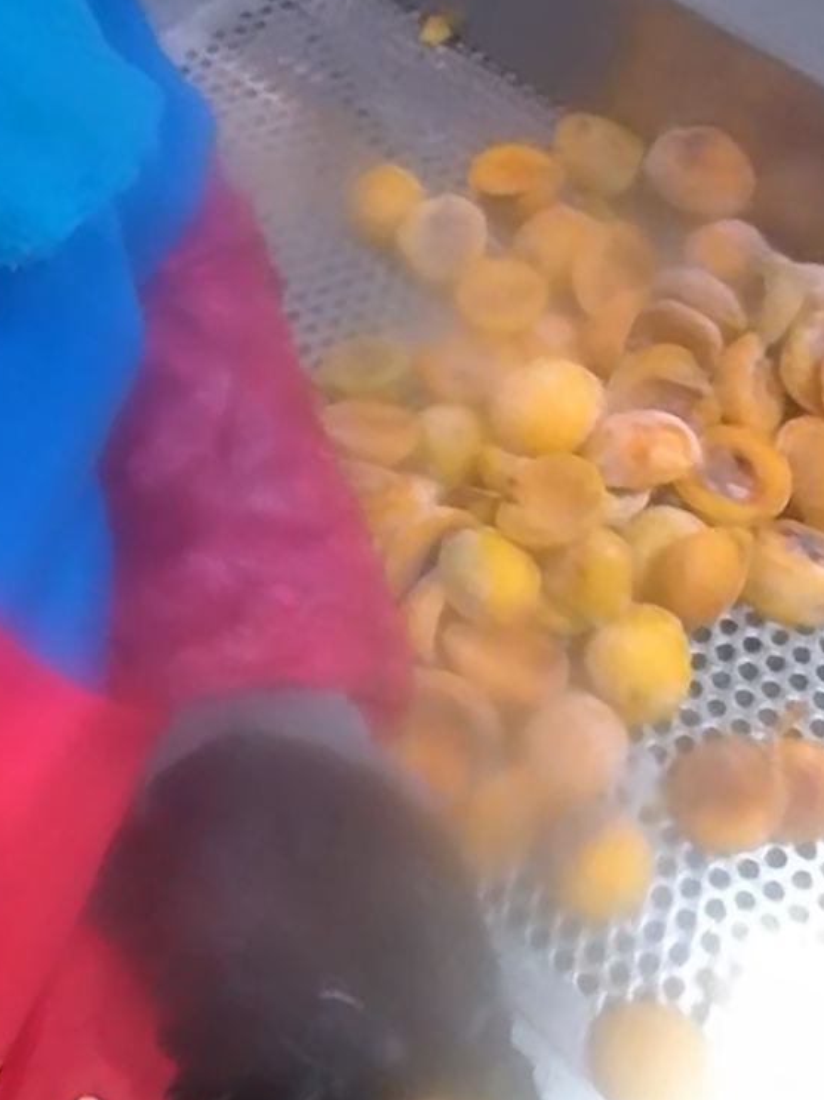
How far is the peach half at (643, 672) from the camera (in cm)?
57.3
